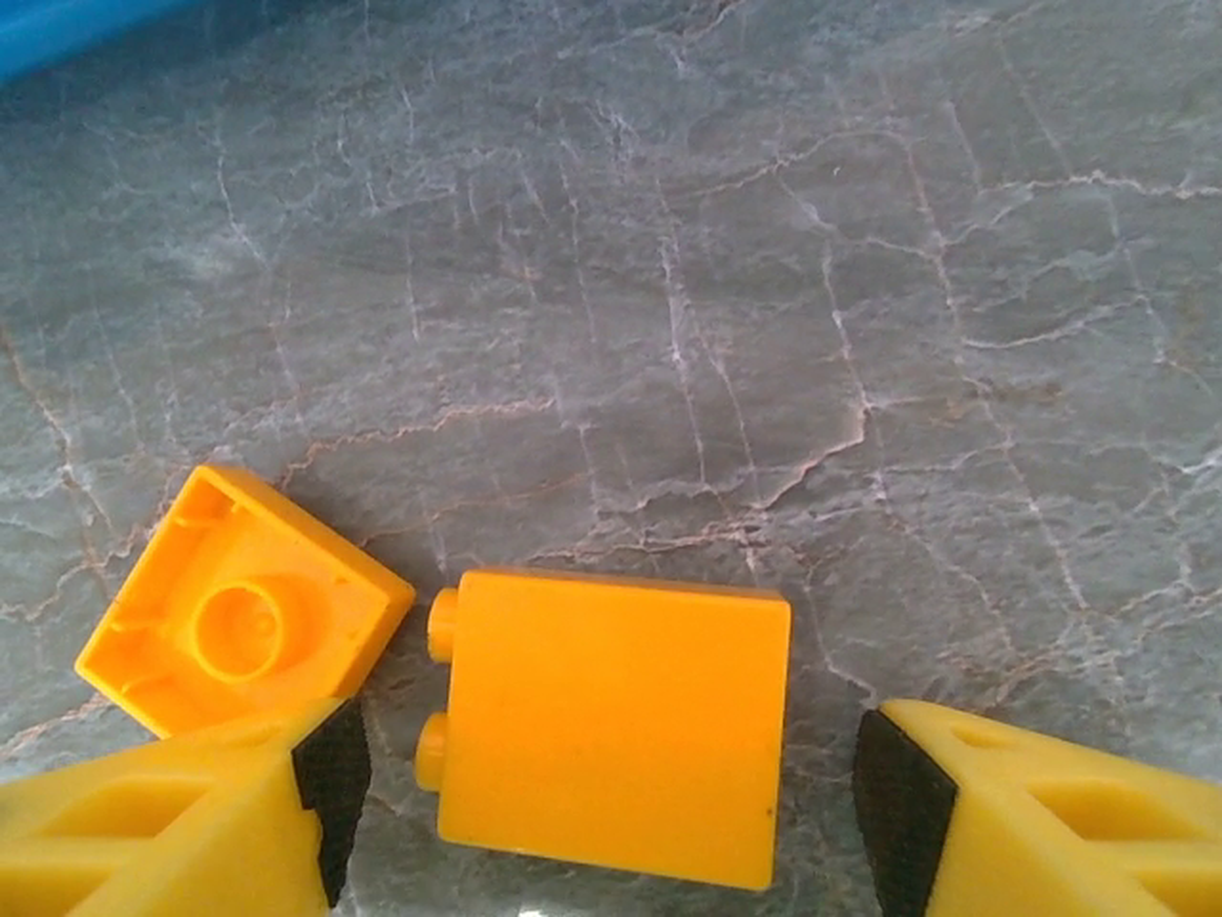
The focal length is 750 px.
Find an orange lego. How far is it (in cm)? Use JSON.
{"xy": [249, 610], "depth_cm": 9.6}
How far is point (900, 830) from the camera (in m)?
0.08
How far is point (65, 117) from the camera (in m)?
0.12
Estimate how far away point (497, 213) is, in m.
0.11
